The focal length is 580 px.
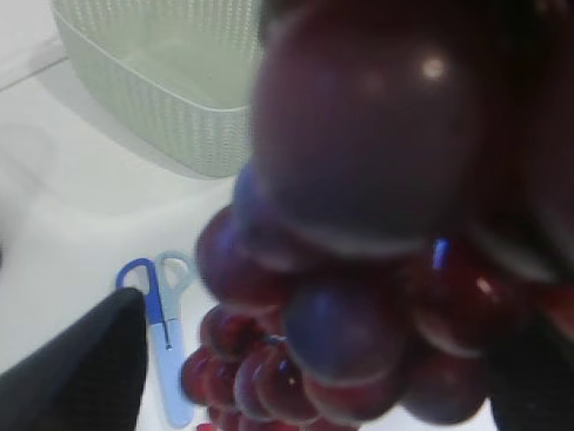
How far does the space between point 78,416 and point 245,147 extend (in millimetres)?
365

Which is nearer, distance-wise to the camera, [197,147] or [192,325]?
[192,325]

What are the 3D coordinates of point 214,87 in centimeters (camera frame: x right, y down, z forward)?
(-6.9, -12.1, 54.4)

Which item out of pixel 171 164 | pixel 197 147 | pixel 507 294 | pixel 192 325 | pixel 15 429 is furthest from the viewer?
pixel 171 164

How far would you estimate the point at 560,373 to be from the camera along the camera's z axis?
0.089 meters

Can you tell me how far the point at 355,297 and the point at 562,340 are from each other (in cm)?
3.4

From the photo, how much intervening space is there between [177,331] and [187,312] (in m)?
0.018

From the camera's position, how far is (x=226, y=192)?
1.549 ft

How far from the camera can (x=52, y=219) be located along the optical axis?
44.1 centimetres

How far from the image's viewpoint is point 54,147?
48.3cm

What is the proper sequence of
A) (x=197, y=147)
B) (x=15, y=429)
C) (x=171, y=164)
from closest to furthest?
(x=15, y=429) < (x=197, y=147) < (x=171, y=164)

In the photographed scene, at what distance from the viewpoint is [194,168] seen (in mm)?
475

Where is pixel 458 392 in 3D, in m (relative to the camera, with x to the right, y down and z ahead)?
(0.032, 0.033, 0.110)

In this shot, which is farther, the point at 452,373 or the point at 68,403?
the point at 452,373

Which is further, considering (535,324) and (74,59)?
(74,59)

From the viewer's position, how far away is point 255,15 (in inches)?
20.63

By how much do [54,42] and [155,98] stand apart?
0.700 feet

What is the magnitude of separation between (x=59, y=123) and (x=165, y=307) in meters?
0.208

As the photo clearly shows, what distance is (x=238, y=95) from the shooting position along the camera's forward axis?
0.536 m

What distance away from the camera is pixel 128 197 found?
45.9 cm

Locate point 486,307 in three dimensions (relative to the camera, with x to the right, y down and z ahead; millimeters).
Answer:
(32, 15, 94)

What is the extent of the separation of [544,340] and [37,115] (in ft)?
1.615

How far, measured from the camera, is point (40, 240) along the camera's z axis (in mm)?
429
